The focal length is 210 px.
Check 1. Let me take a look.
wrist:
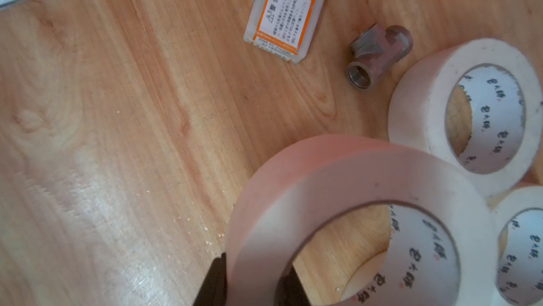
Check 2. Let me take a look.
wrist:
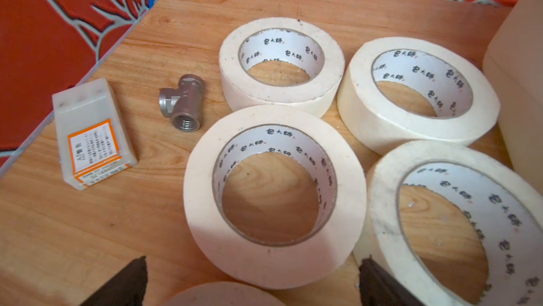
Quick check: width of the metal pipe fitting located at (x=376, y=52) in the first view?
Approximately 33mm
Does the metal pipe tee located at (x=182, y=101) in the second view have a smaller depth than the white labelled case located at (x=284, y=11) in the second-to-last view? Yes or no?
No
